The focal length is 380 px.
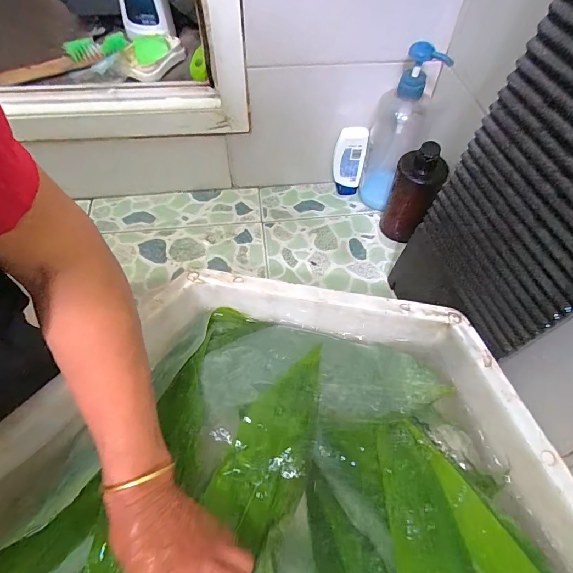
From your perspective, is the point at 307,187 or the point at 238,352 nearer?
the point at 238,352

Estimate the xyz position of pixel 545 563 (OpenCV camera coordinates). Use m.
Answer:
(0.234, 0.251, 0.340)

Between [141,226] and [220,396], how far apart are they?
36.3 centimetres

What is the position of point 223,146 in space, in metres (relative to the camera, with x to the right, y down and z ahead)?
(-0.106, -0.236, 0.632)

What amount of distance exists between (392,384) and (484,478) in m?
0.125

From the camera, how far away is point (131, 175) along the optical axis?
64.9 centimetres

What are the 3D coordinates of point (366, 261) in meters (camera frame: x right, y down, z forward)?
(0.131, -0.041, 0.618)

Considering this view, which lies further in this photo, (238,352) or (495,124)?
(238,352)

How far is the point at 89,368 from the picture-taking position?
29.0 cm

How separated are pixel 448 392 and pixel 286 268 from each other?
0.987ft

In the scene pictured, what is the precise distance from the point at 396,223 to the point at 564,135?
1.116 feet

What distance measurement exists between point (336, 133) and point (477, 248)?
32.5 centimetres

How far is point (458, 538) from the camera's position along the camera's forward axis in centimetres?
35.1

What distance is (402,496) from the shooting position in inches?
14.70

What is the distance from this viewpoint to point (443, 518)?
0.361 meters

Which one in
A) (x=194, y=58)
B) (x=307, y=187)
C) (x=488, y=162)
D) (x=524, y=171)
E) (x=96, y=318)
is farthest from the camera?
(x=307, y=187)

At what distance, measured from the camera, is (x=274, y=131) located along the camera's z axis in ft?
2.026

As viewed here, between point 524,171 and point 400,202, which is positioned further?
point 400,202

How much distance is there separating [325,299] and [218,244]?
0.270m

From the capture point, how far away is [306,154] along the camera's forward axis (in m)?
0.652

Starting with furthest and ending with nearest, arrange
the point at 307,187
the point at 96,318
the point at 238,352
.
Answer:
the point at 307,187 → the point at 238,352 → the point at 96,318

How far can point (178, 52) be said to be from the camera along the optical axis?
63.8 centimetres

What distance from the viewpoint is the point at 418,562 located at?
344 millimetres
